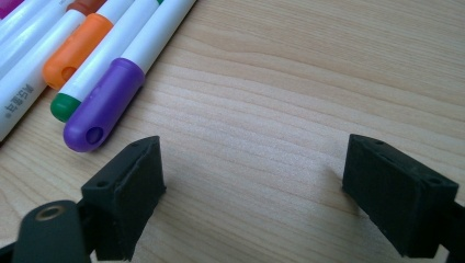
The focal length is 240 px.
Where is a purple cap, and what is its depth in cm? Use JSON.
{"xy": [92, 121], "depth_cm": 9.8}
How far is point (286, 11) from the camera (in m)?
0.160
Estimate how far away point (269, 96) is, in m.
0.126
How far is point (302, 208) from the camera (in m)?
0.098
